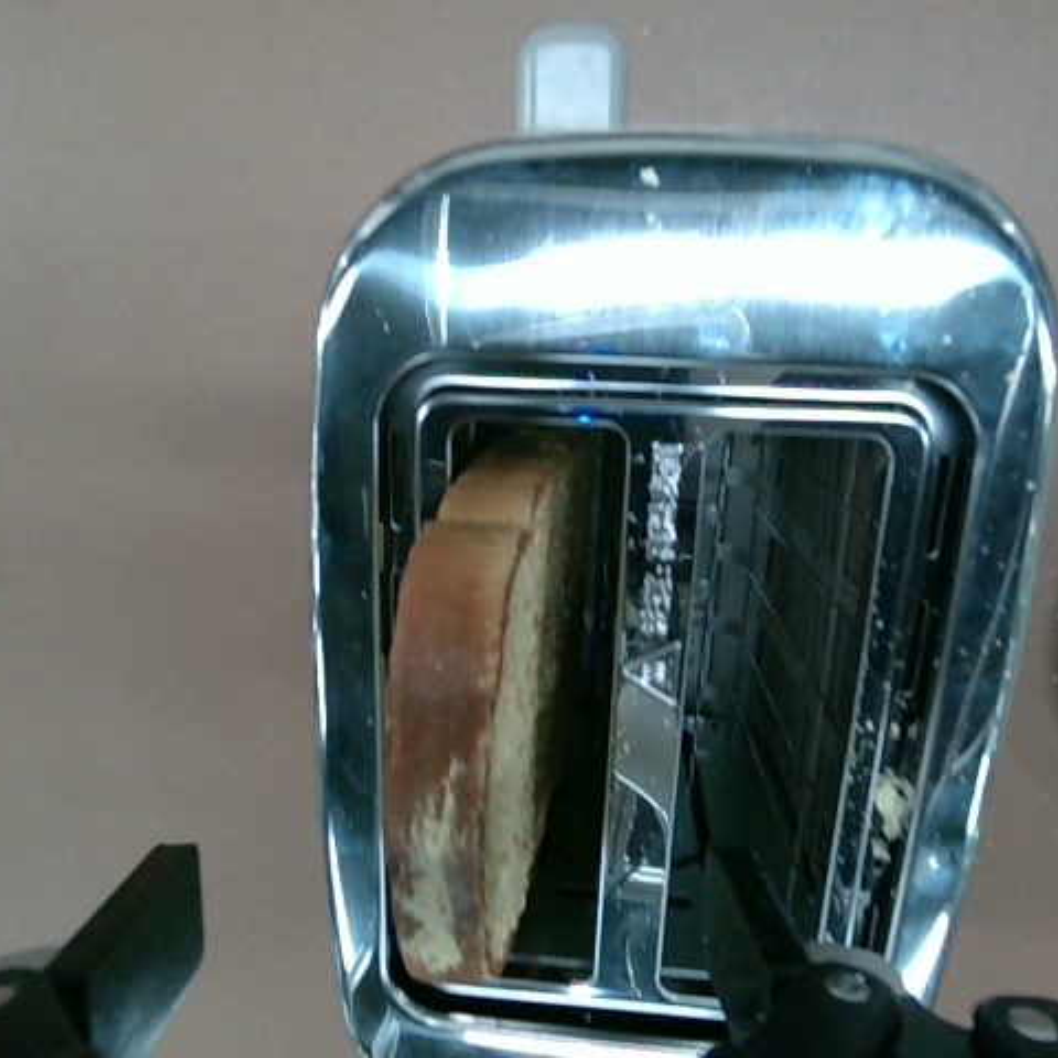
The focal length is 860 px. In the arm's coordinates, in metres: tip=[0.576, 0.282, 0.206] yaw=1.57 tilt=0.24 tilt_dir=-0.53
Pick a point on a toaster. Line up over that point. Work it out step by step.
Toaster: pixel (794, 336)
Going straight down, the gripper lands at: (456, 861)
Gap right in the image ≈ 0.063 m
Gap up in the image ≈ 0.096 m
Image right, in the arm's axes = (cos(yaw), sin(yaw)) = (cos(1.57), sin(1.57)) = (0.001, 1.000)
Image up, in the arm's axes = (-sin(yaw), cos(yaw)) = (-1.000, 0.001)
Move = gap right × image right + gap up × image up = 0.063 × (0.001, 1.000) + 0.096 × (-1.000, 0.001) = (-0.096, 0.063) m
New position = tip + move = (0.576, 0.282) + (-0.096, 0.063) = (0.480, 0.345) m
Distance to move = √((-0.096)² + 0.063²) = 0.115 m
Lined up before moving (within 0.02 m)? 0.115 ≥ 0.02, so no
